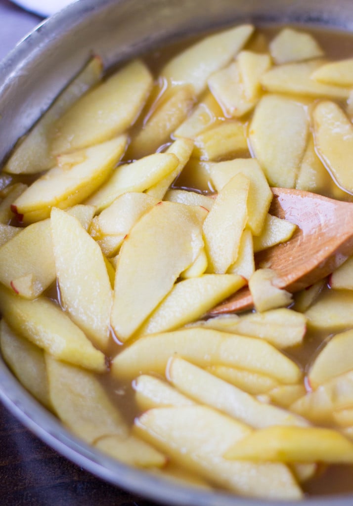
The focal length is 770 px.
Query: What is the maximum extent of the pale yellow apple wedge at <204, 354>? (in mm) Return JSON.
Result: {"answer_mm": 68}
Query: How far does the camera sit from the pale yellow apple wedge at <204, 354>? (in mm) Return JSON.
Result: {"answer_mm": 287}
